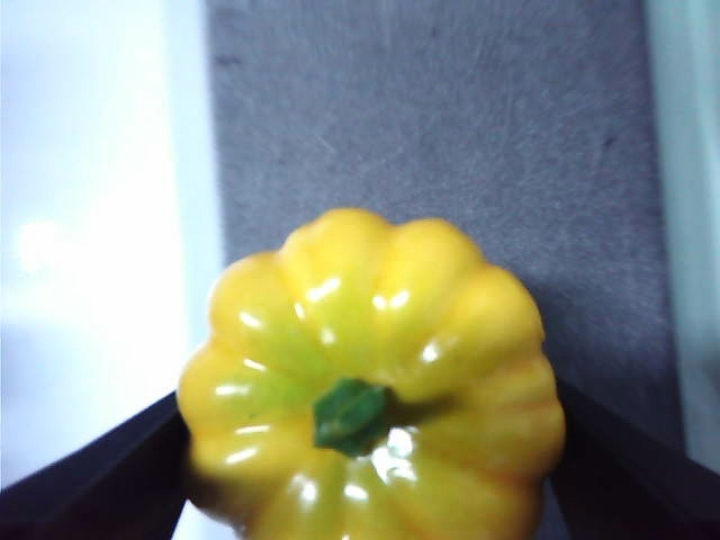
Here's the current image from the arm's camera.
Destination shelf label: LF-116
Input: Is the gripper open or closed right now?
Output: Open, with its fingers apart
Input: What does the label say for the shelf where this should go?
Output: LF-116
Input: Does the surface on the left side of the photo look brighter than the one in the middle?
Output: Yes, the left side is bright white while the middle is gray.
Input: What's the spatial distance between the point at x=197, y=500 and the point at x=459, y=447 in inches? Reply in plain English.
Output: The point at x=197, y=500 and the point at x=459, y=447 are 1.9 in apart.
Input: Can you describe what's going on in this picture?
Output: A shiny yellow pumpkin with a green stem sits between two dark gripper fingers at the bottom of the view. Behind it is a gray surface, with a bright white area on the left and a pale greenish strip along the right edge.
